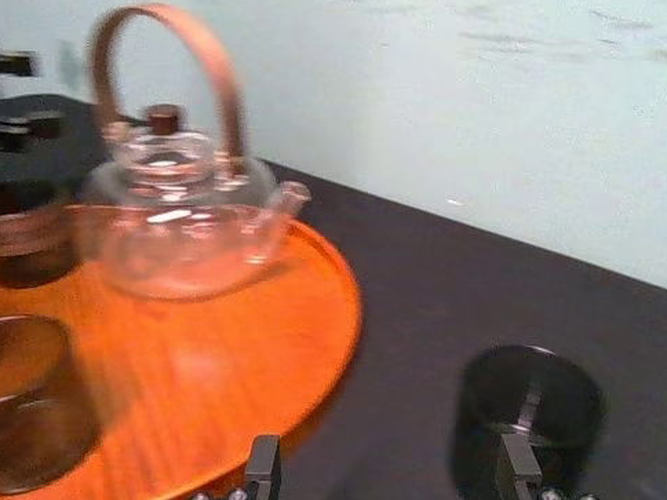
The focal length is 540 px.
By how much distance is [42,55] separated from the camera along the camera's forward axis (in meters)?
0.900

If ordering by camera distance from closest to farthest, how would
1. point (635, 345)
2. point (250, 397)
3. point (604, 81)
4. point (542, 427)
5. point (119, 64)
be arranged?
point (542, 427) < point (250, 397) < point (635, 345) < point (604, 81) < point (119, 64)

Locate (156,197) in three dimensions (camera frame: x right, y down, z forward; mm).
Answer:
(-117, -34, 372)

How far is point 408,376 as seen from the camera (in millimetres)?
330

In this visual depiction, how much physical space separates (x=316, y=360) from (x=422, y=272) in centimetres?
13.7

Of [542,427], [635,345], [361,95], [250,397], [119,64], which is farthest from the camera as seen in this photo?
[119,64]

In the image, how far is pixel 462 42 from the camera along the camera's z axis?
44.8 centimetres

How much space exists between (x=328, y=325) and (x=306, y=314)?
0.067ft

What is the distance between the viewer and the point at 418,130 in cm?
50.8

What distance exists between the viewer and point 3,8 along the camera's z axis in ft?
2.998

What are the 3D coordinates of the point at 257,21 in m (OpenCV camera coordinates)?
(-0.078, -0.235, 0.583)

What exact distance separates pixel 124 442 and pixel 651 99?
1.325 feet

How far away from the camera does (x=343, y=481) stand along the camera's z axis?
26.6 cm

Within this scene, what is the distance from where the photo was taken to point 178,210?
36.9 cm

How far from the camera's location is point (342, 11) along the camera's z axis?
510 millimetres

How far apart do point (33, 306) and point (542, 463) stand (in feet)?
1.167

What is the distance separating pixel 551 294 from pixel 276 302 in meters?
0.209

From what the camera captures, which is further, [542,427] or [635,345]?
[635,345]

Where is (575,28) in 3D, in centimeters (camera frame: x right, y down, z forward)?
(17.4, -16.0, 38.9)

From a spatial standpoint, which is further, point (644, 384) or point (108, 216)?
point (108, 216)

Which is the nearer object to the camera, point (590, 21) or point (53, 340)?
point (53, 340)

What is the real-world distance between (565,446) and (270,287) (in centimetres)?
25.1

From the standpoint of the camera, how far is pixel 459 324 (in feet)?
1.229
